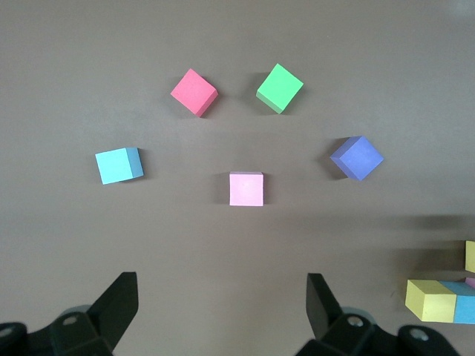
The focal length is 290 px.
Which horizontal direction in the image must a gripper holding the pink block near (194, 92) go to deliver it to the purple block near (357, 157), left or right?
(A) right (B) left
(A) right
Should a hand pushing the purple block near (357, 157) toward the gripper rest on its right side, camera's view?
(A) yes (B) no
(A) yes
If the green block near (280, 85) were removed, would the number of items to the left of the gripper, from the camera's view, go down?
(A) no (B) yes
(A) no
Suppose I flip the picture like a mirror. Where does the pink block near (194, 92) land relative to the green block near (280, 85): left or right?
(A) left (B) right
(B) right
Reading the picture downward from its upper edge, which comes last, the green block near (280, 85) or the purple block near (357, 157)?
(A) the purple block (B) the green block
(A) the purple block
